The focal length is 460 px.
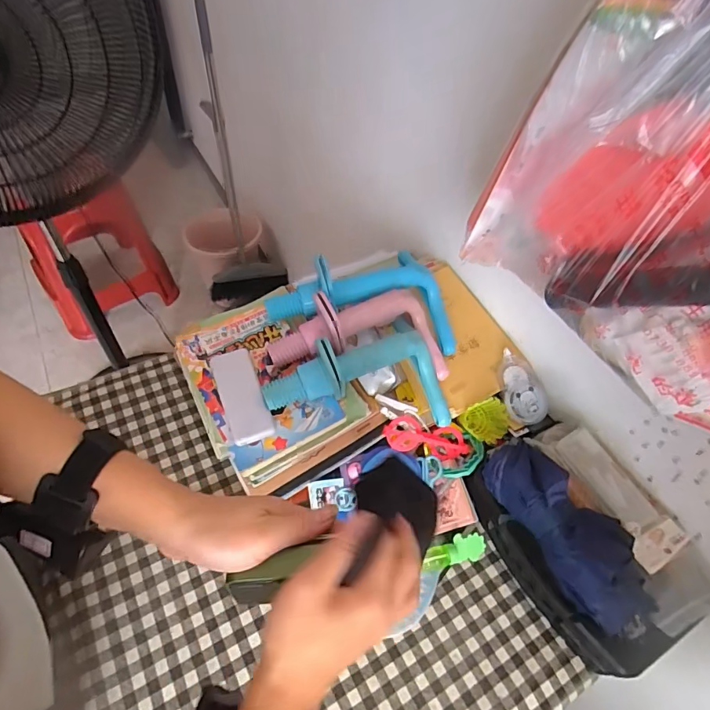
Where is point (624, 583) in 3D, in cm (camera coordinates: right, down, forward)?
(27.1, 23.1, 45.7)

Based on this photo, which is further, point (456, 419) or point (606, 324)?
point (456, 419)

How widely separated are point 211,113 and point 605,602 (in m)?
1.197

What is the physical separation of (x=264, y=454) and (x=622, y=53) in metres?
0.489

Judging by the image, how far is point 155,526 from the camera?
293 millimetres

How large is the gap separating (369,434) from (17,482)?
1.343 feet

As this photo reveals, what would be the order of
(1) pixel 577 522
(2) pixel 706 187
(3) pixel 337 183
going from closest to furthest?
(2) pixel 706 187 < (1) pixel 577 522 < (3) pixel 337 183

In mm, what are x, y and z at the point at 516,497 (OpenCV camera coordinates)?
(186, 163, 523)

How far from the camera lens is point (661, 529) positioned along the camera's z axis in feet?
1.695

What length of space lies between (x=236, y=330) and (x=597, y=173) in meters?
0.459

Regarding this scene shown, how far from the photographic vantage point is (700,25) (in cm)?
28.5

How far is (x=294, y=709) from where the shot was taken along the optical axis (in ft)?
0.828

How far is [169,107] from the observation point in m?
1.971

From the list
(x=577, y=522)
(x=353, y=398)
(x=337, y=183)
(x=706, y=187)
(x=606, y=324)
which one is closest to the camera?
(x=706, y=187)

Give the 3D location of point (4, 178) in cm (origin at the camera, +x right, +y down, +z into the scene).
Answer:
(-49.0, -24.6, 64.9)

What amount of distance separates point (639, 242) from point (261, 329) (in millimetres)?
453

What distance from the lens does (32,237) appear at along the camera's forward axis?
1.306 metres

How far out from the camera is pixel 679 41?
11.55 inches

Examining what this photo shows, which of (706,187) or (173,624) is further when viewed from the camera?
(173,624)

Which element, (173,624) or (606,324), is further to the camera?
(173,624)

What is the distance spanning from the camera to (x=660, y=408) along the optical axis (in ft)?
1.356

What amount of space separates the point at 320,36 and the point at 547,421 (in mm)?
967

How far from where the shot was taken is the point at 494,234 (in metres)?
0.470
